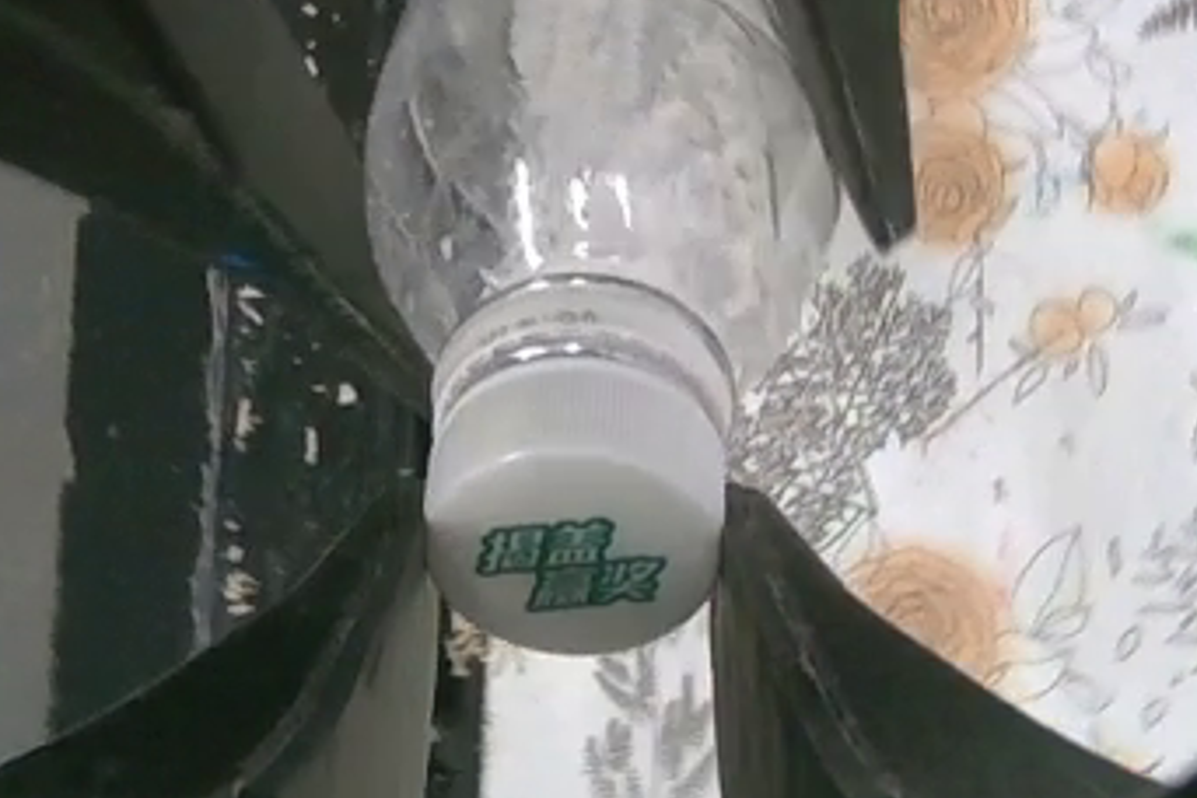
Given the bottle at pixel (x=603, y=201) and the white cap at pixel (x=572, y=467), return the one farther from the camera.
the bottle
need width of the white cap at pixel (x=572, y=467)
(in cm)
2.8 cm
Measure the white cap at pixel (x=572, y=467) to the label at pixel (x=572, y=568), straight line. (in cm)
1.2 cm
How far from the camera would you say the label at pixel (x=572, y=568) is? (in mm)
132 mm
